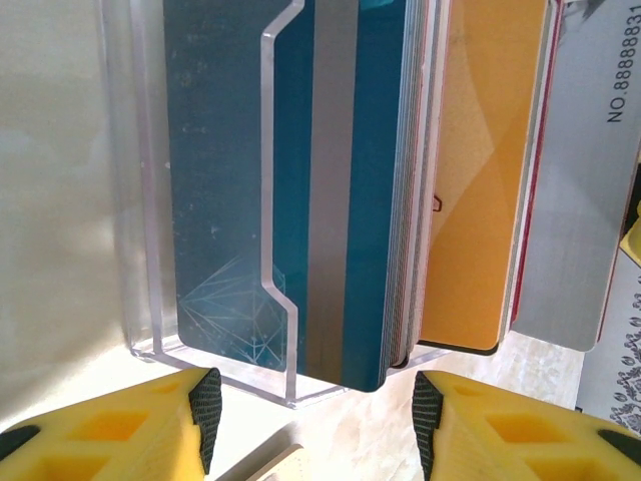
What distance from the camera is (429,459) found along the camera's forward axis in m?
0.083

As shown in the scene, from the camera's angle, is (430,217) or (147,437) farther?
(430,217)

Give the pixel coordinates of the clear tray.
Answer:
[146,201]

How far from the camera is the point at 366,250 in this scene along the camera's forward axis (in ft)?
0.261

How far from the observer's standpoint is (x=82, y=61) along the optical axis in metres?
0.085

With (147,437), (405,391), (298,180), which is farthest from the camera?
(405,391)

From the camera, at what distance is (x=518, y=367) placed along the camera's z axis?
1.120ft

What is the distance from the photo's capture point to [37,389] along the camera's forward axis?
0.298ft

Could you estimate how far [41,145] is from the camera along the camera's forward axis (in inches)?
3.26

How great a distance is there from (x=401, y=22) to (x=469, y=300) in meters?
0.067

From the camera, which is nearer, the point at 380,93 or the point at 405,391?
the point at 380,93

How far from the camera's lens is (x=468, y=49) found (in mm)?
88

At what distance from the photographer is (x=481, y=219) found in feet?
0.315

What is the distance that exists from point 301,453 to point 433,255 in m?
0.108

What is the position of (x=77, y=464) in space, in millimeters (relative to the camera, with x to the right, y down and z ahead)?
(-35, 33, 57)

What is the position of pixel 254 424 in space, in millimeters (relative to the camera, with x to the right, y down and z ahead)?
(-21, 64, 140)

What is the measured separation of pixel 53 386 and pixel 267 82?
0.086m

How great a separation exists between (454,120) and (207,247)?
0.066 m
